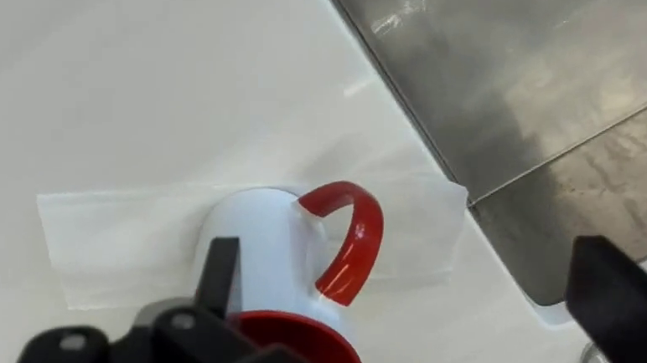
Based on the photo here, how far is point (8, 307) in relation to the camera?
36.9cm

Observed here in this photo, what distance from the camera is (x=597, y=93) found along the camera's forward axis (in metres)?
0.517

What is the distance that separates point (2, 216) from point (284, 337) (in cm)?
18.2

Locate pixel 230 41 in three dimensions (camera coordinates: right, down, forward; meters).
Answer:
(-0.046, -0.068, 0.297)

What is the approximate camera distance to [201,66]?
30.2 cm

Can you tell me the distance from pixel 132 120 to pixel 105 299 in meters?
0.125

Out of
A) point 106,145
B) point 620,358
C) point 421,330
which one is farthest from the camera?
point 421,330

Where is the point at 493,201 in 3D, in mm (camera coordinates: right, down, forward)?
(150, 18, 553)

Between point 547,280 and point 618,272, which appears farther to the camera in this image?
point 547,280

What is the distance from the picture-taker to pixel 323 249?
313 mm

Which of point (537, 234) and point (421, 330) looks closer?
point (421, 330)

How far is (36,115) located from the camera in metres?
0.307

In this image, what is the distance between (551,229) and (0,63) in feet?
1.322

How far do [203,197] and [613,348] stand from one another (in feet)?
0.790

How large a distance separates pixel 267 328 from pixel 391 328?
158 millimetres

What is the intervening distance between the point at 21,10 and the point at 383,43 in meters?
0.276

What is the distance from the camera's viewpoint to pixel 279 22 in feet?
0.967

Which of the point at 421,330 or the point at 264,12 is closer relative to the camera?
the point at 264,12

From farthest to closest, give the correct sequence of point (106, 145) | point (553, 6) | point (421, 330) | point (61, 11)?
1. point (553, 6)
2. point (421, 330)
3. point (106, 145)
4. point (61, 11)

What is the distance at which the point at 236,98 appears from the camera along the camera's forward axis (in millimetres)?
312

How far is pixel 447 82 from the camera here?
19.83 inches

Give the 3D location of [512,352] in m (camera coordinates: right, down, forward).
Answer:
(0.127, 0.116, 0.424)

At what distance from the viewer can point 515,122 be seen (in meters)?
0.525
